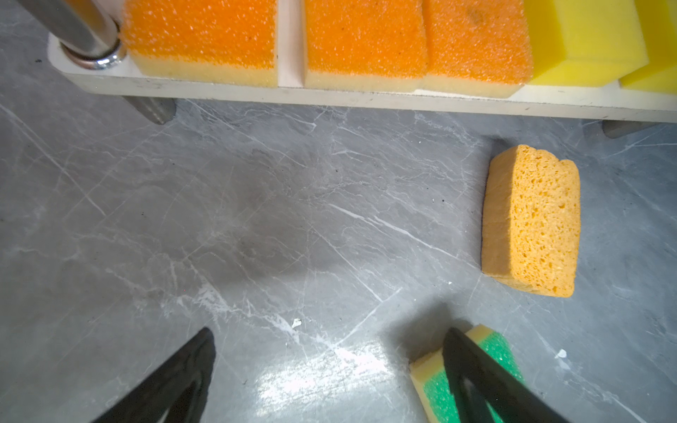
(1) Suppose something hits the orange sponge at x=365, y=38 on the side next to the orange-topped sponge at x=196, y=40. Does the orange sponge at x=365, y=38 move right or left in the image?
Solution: Right
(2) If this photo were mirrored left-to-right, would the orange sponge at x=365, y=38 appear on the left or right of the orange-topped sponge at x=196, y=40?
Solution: Left
